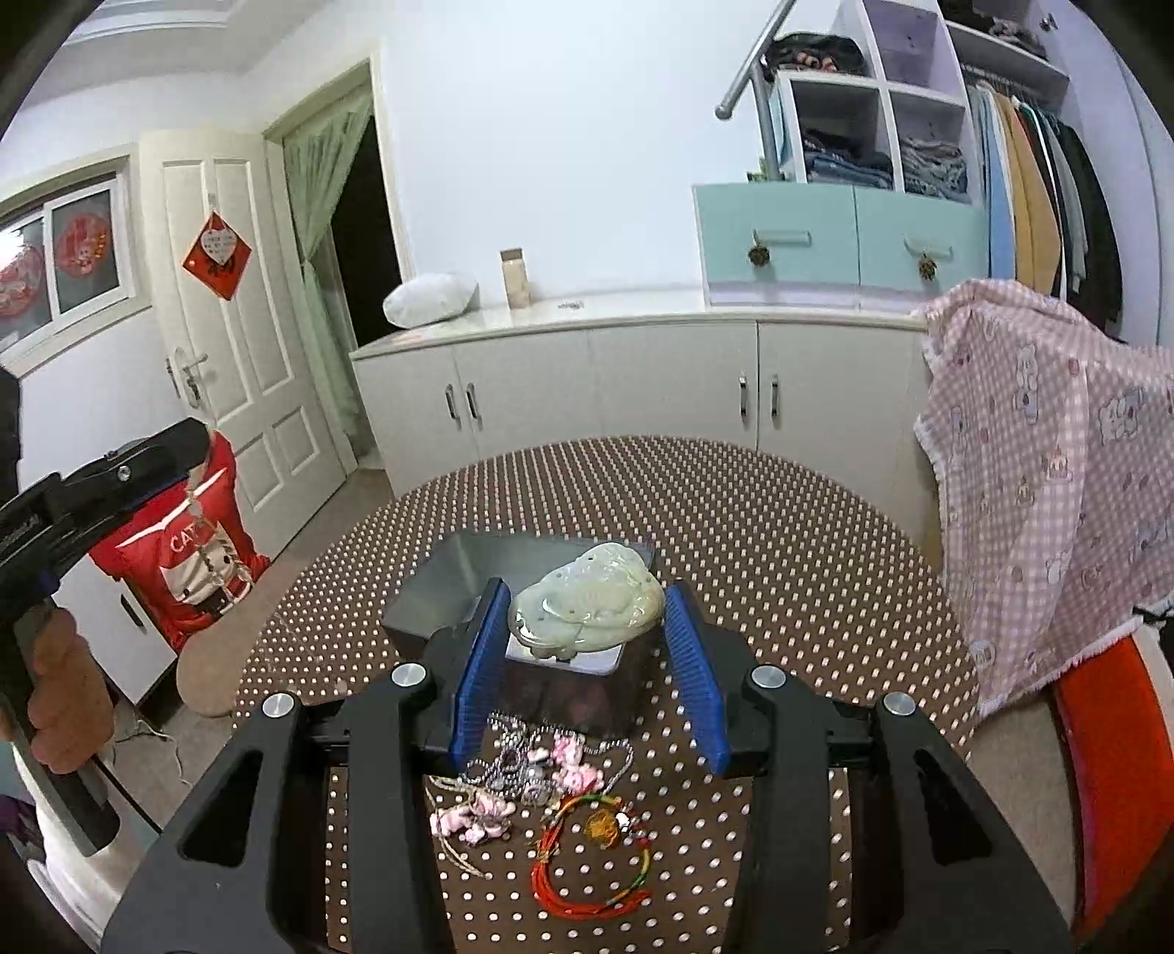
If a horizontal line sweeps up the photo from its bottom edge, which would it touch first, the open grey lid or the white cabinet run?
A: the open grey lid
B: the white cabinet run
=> A
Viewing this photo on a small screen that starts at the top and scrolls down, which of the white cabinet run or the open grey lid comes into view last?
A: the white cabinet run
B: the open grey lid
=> B
